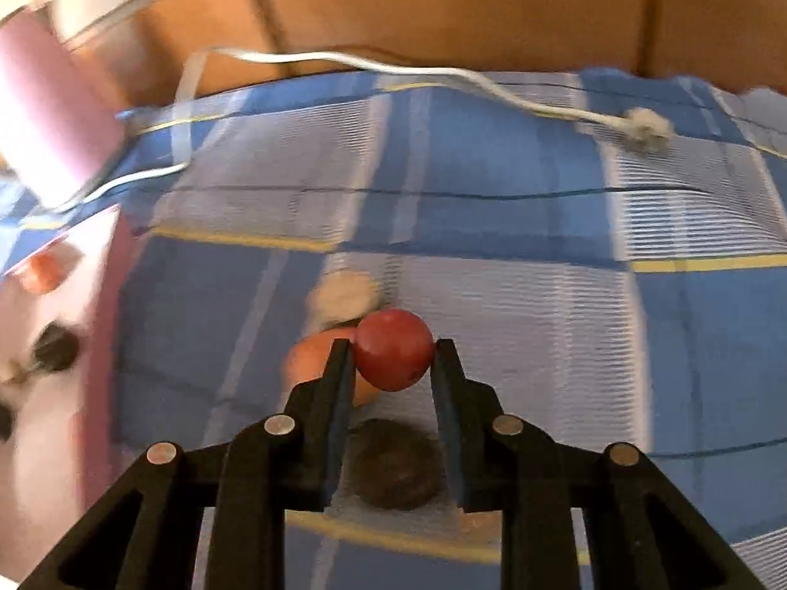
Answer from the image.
To fit around the red tomato located at 395,345, the fingers should spread 0.9 inches.
Relative to the camera, the red tomato located at 395,345 sits at a depth of 4.1 inches.
